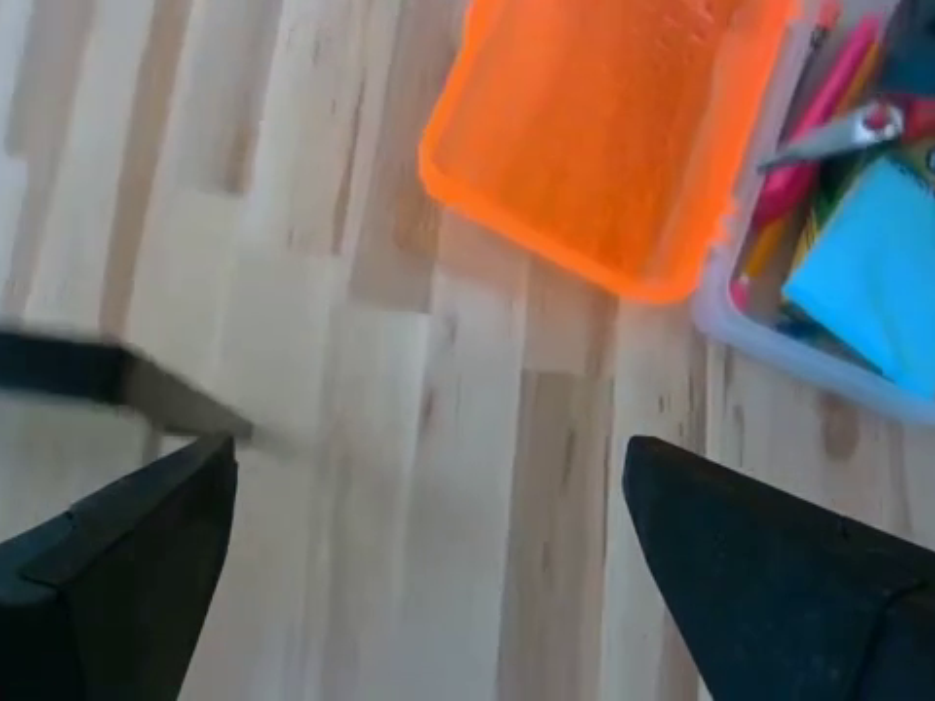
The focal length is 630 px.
Tell me whether the jaws would still fall short of the red-handled scissors once pushed 500 mm along their axis.
no
What left-right and up-down translation of the end effector aligns it with the red-handled scissors, leaving depth alone?
right 208 mm, up 60 mm
